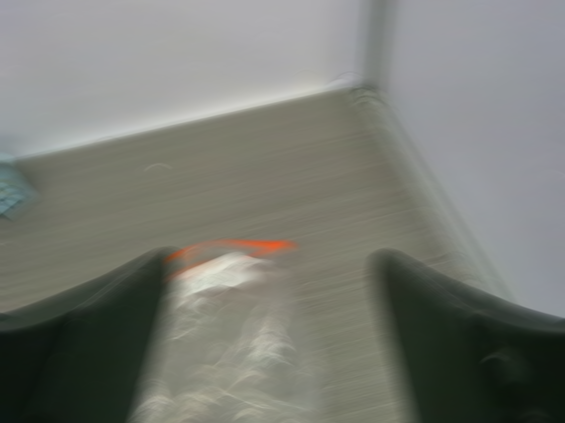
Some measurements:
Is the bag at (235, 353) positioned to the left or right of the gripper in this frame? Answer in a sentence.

To grasp the bag at (235, 353), the jaws have to slide left.

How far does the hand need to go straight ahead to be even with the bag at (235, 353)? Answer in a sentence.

Only counting the approach direction, the bag at (235, 353) is forward of the fingertip plane by 2.0 inches.

